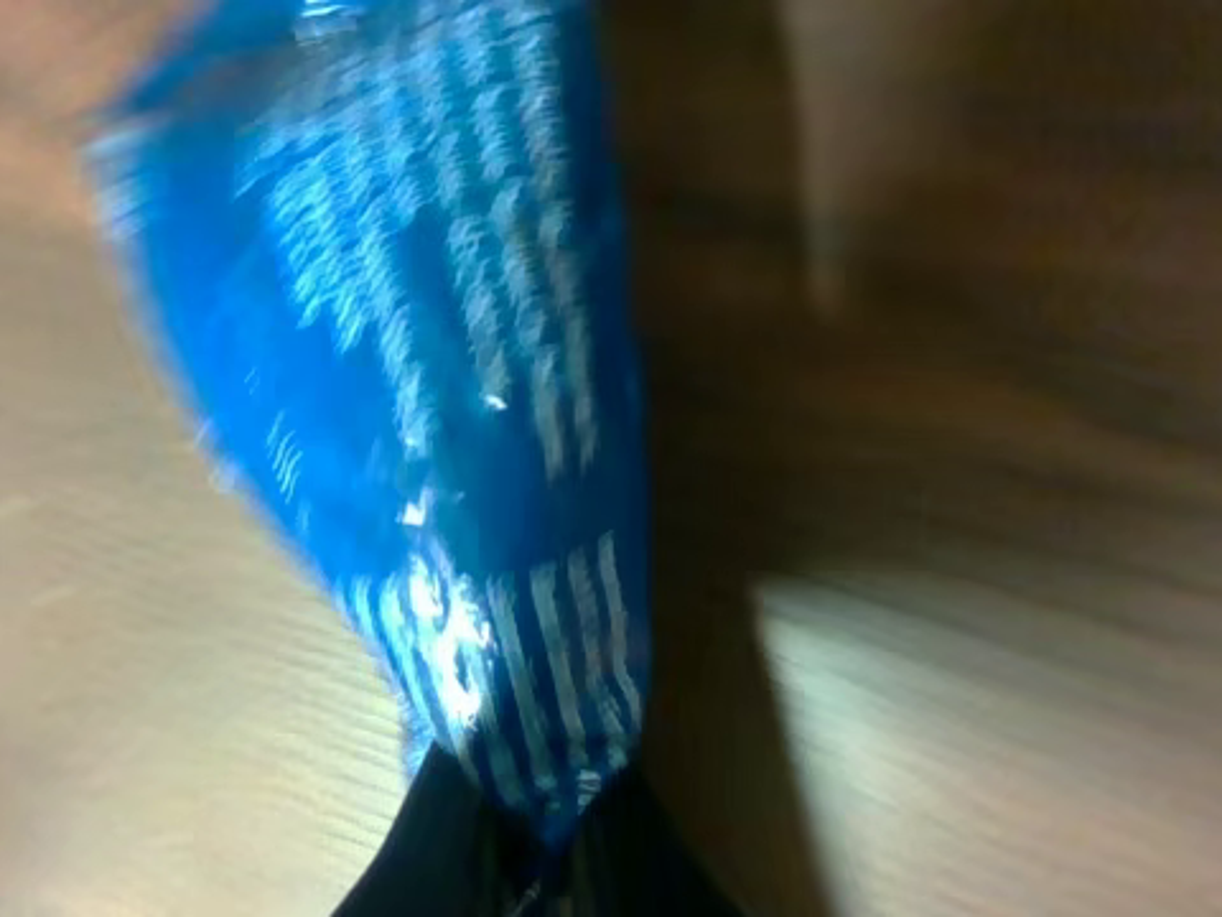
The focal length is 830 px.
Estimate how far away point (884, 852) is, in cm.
10.4
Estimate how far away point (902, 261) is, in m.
0.076
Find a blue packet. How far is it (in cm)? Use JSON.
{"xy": [362, 217], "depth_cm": 7.0}
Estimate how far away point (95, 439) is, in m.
0.126
